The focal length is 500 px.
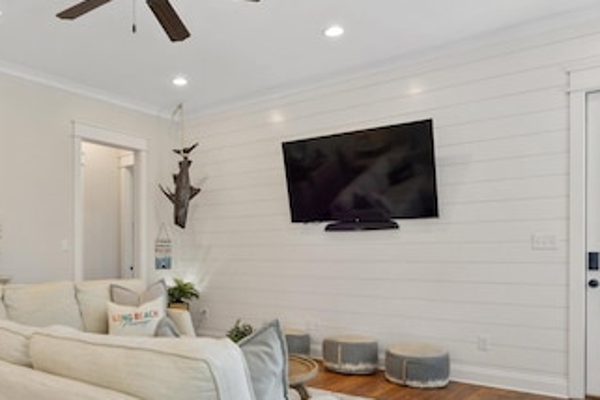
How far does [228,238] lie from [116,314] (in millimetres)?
2328

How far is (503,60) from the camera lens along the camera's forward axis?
4463 mm

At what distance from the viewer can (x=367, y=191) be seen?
485 cm

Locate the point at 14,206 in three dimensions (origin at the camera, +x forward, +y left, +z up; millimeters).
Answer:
(4325, 2685, -52)

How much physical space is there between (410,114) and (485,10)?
1.00 m

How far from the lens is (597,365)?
3.94 meters

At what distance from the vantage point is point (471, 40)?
456 centimetres

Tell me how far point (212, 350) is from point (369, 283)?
3.80 m

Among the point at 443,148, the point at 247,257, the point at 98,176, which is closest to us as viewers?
the point at 443,148

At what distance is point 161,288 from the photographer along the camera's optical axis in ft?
12.9

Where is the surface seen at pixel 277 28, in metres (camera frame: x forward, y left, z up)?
(4.10, 0.22, 1.30)

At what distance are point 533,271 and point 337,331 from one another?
1.75m

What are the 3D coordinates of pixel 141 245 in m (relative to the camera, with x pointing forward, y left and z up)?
(5.76, 1.93, -0.55)

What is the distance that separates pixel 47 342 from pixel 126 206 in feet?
19.2

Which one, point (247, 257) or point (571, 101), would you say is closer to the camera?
point (571, 101)

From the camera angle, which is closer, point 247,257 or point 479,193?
point 479,193

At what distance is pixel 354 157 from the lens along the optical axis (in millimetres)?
4906

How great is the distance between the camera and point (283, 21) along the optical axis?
3.97m

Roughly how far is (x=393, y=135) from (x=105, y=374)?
390 cm

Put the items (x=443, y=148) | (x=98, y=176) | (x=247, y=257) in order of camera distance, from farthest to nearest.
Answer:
(x=98, y=176) → (x=247, y=257) → (x=443, y=148)

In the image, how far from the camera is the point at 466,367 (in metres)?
4.33

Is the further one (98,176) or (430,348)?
(98,176)

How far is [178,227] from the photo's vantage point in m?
5.93
